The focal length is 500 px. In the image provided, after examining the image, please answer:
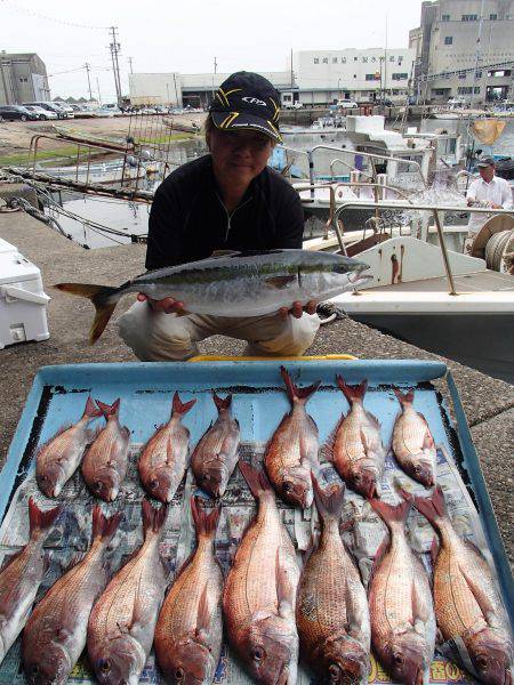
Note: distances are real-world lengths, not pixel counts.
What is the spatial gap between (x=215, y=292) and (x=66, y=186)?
38.3 ft

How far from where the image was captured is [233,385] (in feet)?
8.54

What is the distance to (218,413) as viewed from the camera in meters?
2.43

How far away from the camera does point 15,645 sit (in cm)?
161

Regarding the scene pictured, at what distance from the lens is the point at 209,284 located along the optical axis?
8.96 feet

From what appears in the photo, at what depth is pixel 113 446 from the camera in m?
2.29

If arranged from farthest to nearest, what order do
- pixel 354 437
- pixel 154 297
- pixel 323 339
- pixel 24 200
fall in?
pixel 24 200, pixel 323 339, pixel 154 297, pixel 354 437

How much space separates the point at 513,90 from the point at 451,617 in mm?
93517

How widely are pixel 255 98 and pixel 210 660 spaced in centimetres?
252

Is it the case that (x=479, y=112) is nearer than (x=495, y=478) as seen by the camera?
No

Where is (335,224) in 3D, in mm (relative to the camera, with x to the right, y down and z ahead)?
(817, -1235, 5262)

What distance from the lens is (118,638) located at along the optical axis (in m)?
1.58

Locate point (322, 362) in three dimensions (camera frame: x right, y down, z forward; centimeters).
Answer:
(34, 10, 261)

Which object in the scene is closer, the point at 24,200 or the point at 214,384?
the point at 214,384

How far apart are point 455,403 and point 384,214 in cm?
732

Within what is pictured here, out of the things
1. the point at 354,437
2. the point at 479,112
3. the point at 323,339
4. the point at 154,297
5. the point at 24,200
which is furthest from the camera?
the point at 479,112

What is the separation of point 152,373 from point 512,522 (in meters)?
1.87

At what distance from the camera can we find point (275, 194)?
3.15m

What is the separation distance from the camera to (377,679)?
1.51 m

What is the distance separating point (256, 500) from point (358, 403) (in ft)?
2.41

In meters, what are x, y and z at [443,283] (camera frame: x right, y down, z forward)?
(2.56, -0.81, 6.92)

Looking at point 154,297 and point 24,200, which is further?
point 24,200

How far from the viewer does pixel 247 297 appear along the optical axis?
273cm
